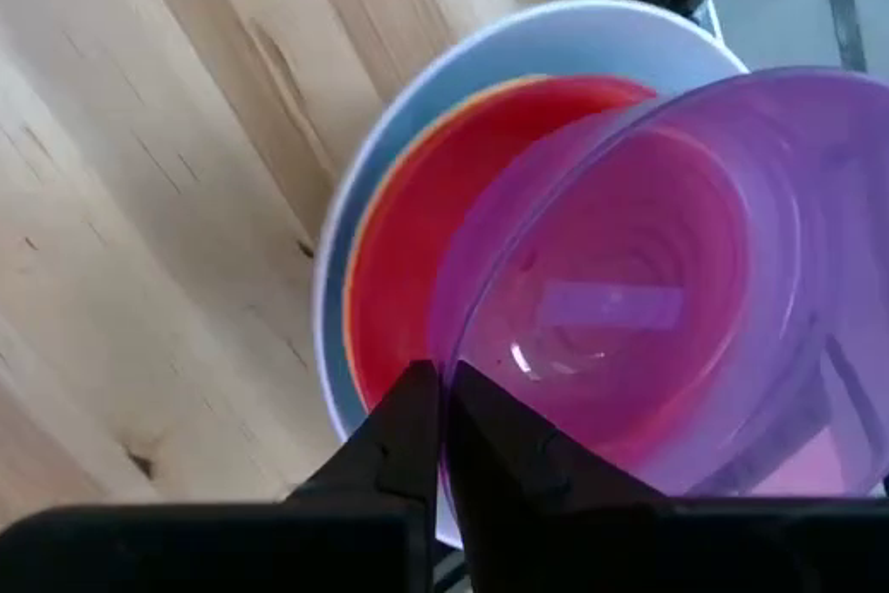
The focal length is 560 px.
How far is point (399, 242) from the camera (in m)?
0.133
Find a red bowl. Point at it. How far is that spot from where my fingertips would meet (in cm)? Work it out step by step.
Where the fingertips would meet: at (446, 382), depth ≈ 10.9 cm
Red bowl: at (447, 165), depth ≈ 13.2 cm
Forward = object depth - fingertip depth = 13.2 - 10.9 = 2.3 cm
Right of the fingertips ≈ 0.3 cm
Down from the fingertips ≈ -4.7 cm
Distance = sqrt(forward^2 + right^2 + down^2) = sqrt(2.3^2 + 0.3^2 + (-4.7)^2) = 5.2 cm
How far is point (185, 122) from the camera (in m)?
0.170
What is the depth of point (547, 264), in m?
0.127
